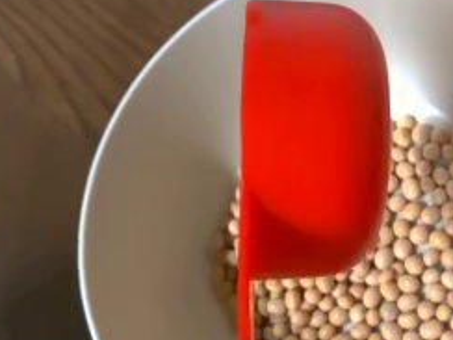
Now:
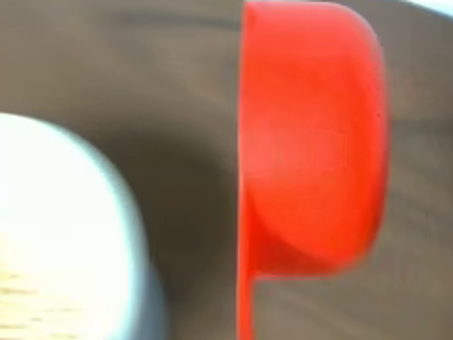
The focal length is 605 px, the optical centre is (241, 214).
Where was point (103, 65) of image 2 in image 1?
out of view
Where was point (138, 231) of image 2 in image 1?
out of view
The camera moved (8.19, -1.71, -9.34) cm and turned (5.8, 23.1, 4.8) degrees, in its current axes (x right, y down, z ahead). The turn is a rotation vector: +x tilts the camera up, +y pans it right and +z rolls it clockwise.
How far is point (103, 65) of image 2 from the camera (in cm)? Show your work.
Same point in image 1: out of view, so can't triangulate
Estimated depth ≈ 42.1 cm
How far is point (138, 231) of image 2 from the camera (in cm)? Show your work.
Same point in image 1: out of view, so can't triangulate
Estimated depth ≈ 37.3 cm
